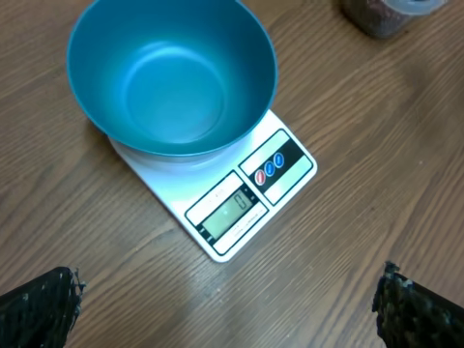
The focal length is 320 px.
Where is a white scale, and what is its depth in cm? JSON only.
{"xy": [223, 189], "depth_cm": 31.0}
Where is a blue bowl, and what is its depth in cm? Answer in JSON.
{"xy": [172, 58], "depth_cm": 31.8}
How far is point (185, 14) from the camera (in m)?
0.30
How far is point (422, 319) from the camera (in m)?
0.07
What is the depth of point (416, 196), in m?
0.37
